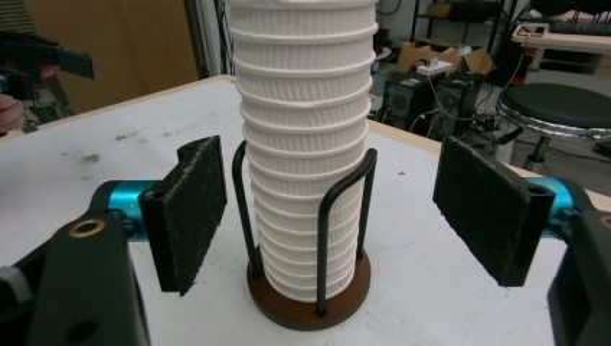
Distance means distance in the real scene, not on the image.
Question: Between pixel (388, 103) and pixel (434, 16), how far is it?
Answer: 1.76 m.

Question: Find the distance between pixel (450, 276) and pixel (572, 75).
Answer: 1.70 m.

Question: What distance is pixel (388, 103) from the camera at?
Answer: 1.66 m.

